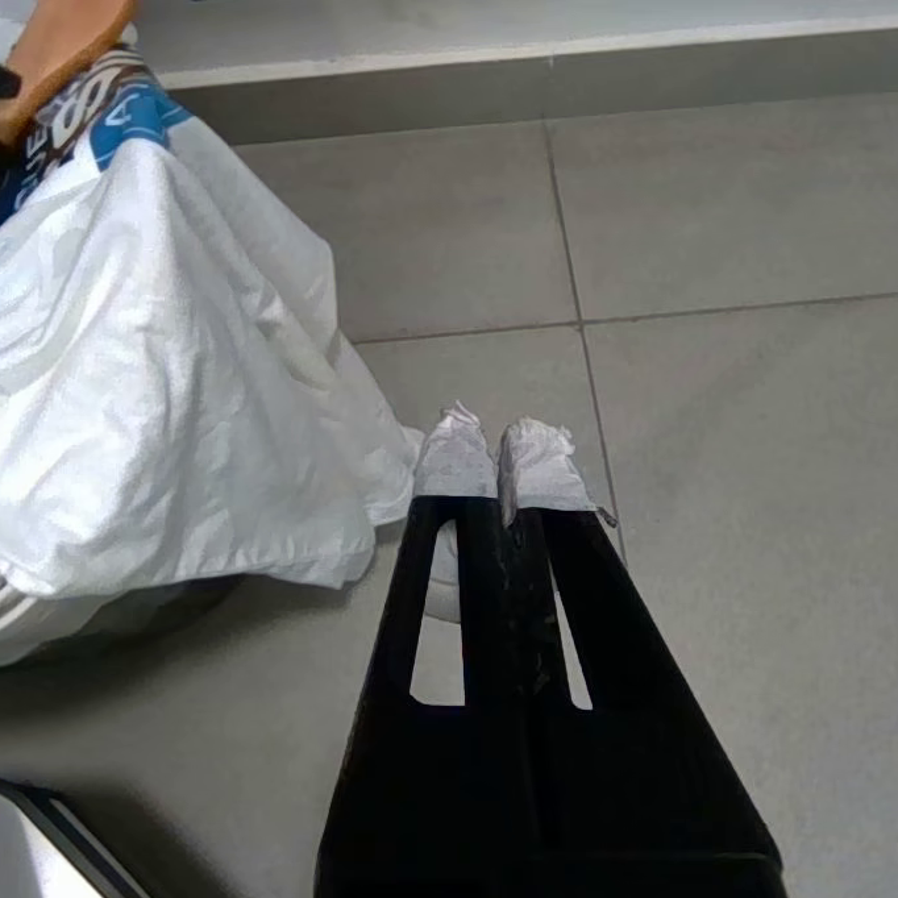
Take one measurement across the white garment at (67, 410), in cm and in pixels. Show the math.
True span ≈ 17.7 cm
Endpoints: (29, 197), (101, 595)
Apparent span = sqrt((101 - 29)^2 + (595 - 197)^2) = 404 px
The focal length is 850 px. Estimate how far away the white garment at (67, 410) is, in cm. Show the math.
Distance = focal length * true span / apparent span = 850 * 17.7 / 404 = 37.2 cm
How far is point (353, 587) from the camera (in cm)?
70.5
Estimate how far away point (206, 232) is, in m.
0.361
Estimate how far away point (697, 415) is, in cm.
75.6
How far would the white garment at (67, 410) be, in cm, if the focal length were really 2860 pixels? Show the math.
Distance = focal length * true span / apparent span = 2860 * 17.7 / 404 = 125.3 cm
